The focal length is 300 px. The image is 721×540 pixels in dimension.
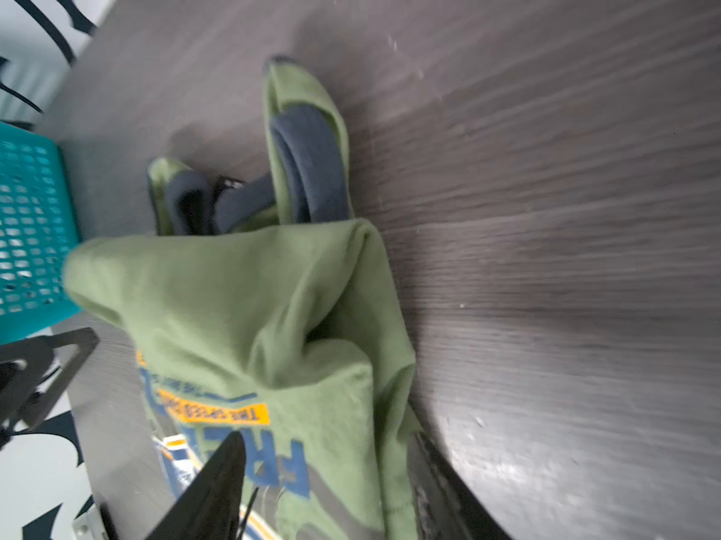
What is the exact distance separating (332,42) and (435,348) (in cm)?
13.7

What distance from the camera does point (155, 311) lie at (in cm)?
12.7

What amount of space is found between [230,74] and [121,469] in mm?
541

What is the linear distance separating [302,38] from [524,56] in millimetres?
100

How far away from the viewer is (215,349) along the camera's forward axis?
11.4 centimetres

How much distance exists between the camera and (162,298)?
125 millimetres

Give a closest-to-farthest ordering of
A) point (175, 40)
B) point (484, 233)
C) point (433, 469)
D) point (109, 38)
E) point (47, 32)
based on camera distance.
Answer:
point (433, 469)
point (484, 233)
point (175, 40)
point (109, 38)
point (47, 32)

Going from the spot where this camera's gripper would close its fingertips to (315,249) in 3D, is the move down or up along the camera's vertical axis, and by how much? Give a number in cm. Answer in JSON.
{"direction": "up", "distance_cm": 5.8}

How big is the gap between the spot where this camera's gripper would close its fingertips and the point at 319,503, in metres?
0.06

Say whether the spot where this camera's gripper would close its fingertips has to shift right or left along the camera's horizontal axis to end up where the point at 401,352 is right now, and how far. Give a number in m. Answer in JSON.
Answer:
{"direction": "right", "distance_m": 0.023}

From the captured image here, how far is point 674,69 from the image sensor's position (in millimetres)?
87

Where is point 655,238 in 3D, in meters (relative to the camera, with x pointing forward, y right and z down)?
(0.094, 0.084, -0.008)

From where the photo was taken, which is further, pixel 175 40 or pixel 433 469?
pixel 175 40

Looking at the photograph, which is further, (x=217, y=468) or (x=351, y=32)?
(x=351, y=32)

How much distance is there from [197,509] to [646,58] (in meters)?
0.16

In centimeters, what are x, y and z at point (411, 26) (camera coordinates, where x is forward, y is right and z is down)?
(11.9, 1.9, -8.8)

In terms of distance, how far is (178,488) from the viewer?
0.21m

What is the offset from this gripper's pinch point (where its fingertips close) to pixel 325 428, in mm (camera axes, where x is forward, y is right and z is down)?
(19, -7, 5)

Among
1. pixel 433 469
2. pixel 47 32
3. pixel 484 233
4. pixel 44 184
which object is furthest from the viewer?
pixel 44 184

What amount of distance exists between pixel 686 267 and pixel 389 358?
0.09 m

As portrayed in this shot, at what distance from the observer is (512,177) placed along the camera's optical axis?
11.0cm

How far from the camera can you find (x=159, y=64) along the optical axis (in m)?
0.22

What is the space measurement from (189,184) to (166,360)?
9.6 centimetres

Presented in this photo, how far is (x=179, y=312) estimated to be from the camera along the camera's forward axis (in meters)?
0.12

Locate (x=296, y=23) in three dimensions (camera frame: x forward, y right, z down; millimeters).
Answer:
(146, -32, -113)

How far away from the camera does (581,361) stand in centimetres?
10.9

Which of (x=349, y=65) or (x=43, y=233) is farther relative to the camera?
(x=43, y=233)
